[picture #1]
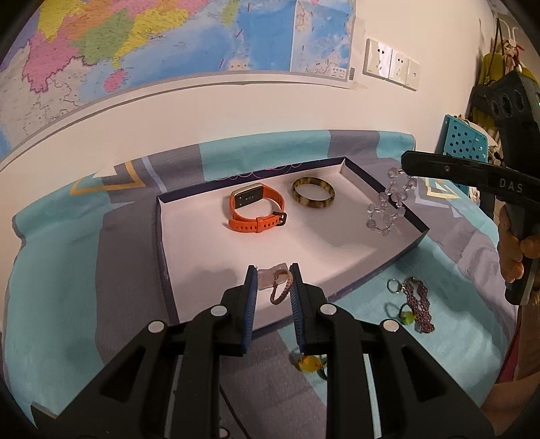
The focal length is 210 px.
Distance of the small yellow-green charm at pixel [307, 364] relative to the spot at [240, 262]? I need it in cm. 11.6
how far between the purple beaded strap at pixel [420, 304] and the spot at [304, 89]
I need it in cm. 37.1
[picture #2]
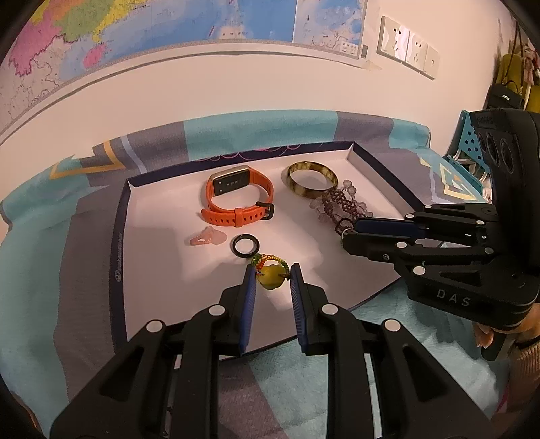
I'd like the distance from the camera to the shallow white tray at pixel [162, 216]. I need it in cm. 18.4
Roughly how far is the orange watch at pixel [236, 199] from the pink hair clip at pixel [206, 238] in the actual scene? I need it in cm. 5.6
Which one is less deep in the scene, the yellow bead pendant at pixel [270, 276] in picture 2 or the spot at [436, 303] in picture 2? spot at [436, 303] in picture 2
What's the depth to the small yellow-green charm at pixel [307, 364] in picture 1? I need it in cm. 12.9
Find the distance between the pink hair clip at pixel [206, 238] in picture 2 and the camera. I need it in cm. 16.8
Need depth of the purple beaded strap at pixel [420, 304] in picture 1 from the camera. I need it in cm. 17.0
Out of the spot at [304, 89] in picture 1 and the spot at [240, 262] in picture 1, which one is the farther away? spot at [304, 89] in picture 1
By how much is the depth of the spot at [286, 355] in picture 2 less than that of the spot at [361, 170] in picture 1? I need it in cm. 18.7
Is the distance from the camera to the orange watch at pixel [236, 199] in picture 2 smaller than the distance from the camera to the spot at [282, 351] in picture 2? No.
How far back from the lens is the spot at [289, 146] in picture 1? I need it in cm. 35.8
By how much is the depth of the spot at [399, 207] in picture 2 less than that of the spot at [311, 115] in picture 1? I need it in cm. 14.0
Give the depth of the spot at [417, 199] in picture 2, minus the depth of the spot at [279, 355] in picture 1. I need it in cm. 5.4
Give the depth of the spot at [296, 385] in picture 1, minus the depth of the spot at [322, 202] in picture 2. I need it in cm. -7.9
